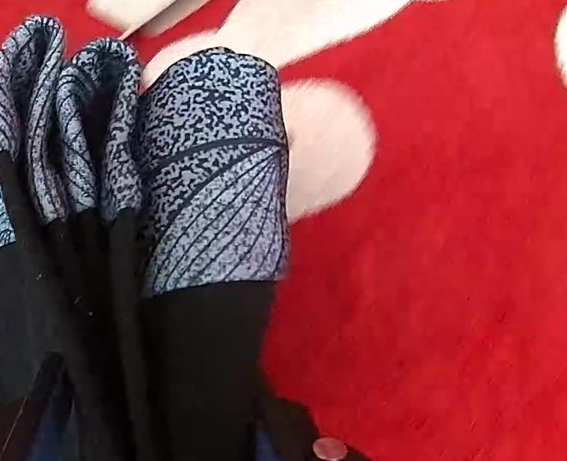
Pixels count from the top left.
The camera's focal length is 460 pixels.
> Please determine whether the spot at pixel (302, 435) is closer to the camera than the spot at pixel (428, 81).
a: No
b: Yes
b
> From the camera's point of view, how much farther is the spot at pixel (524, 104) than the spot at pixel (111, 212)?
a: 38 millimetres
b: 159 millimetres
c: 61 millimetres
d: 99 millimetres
a
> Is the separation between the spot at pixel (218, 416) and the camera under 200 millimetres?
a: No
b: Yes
b
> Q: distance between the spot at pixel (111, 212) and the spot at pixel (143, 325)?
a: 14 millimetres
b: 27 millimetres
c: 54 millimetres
b
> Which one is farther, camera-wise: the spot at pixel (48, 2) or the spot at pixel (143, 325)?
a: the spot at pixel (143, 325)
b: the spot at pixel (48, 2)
b
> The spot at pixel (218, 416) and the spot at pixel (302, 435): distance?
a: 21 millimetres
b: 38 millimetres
a
